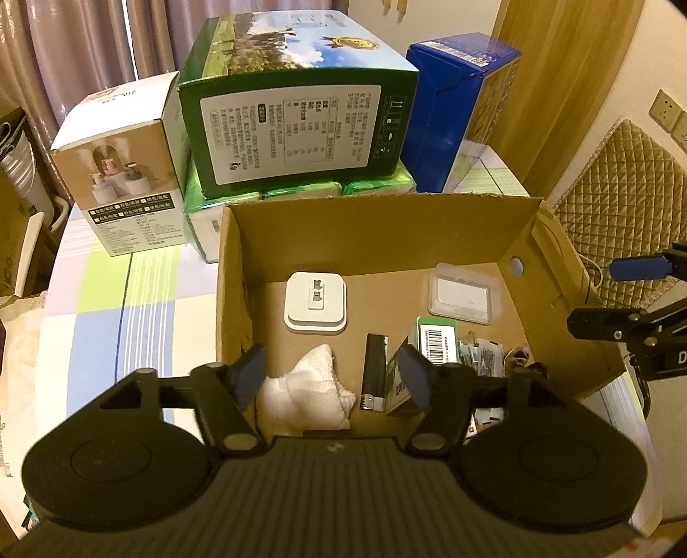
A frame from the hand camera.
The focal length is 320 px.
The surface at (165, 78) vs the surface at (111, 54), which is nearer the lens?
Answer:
the surface at (165, 78)
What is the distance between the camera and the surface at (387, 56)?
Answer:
246 mm
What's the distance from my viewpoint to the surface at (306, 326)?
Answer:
322 mm
